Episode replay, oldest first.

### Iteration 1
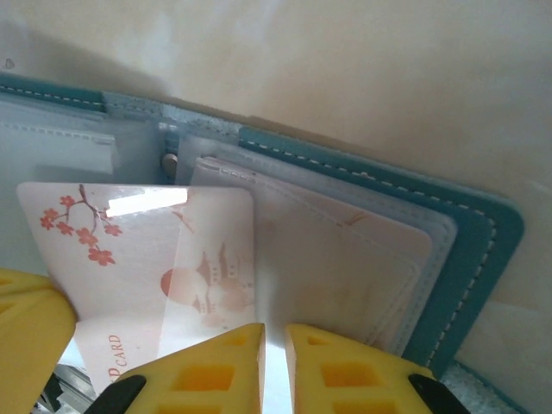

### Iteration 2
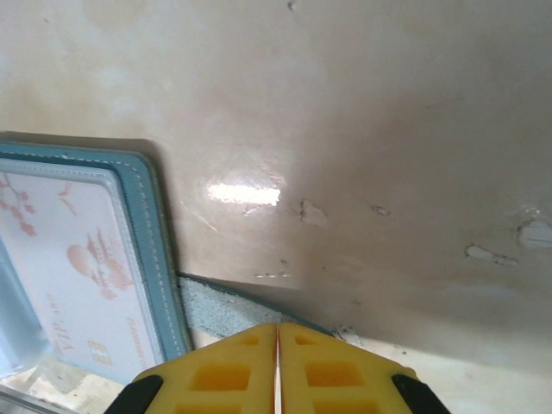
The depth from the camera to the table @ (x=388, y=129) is seventy millimetres.

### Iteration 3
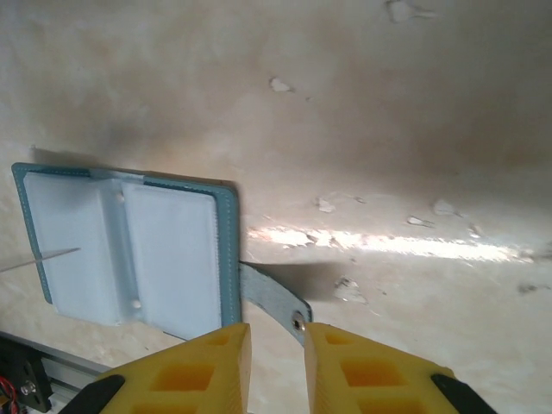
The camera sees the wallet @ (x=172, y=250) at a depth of one hundred eighty-six millimetres.
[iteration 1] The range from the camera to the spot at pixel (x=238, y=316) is ninety-three millimetres.
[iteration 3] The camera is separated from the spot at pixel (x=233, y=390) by sixty-three millimetres.

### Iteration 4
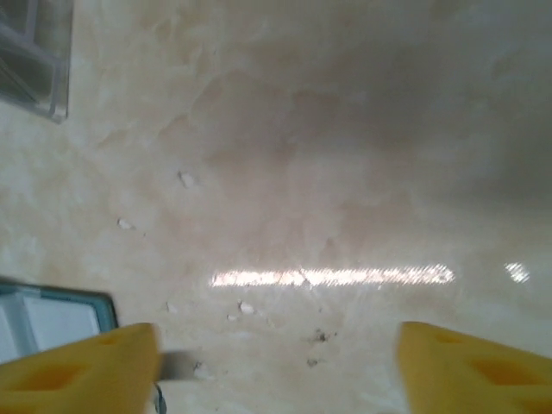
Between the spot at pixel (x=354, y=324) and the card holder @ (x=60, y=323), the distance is one hundred eighty-seven millimetres.
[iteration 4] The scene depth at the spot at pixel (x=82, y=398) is sixty millimetres.
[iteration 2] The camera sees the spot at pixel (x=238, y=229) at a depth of ninety-four millimetres.
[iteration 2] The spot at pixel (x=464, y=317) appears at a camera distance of eighty-three millimetres.
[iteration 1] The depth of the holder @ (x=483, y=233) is sixty-two millimetres.
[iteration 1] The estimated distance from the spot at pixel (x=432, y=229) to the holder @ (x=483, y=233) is nine millimetres.
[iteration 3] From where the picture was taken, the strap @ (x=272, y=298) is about one hundred sixty-six millimetres away.
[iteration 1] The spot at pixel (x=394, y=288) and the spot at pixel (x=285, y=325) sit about thirty-three millimetres from each other.
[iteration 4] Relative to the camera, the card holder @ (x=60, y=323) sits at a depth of two hundred seventeen millimetres.
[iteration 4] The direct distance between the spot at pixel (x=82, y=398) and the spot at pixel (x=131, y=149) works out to one hundred thirty-seven millimetres.
